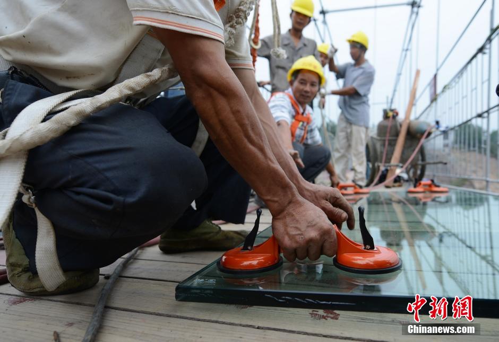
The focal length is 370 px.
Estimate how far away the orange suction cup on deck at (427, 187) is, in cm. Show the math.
Opposite edges: (407, 189), (448, 189)
Physical size ≈ 39.0 cm
Size in the image = 448 - 407 = 41 px
Depth = focal length * physical size / size in the image = 370 * 39.0 / 41 = 352.0 cm
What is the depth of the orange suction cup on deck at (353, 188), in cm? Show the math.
Opposite edges: (338, 189), (369, 188)
Physical size ≈ 29.2 cm
Size in the image = sqrt((369 - 338)^2 + (189 - 188)^2) = 31 px
Depth = focal length * physical size / size in the image = 370 * 29.2 / 31 = 348.5 cm
